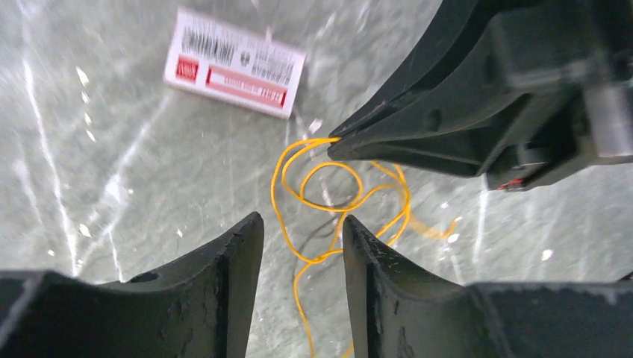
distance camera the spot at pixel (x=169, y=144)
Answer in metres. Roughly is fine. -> Depth: 0.18 metres.
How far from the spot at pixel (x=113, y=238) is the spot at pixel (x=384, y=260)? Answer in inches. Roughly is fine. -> roughly 6 inches
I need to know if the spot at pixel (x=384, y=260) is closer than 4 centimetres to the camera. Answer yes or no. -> no
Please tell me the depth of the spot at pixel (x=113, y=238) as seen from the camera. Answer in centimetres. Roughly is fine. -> The camera is 18 centimetres from the spot at pixel (x=113, y=238).
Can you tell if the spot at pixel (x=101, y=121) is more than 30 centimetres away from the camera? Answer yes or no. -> no
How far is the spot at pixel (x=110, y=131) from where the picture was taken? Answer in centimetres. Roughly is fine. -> Maybe 17 centimetres.
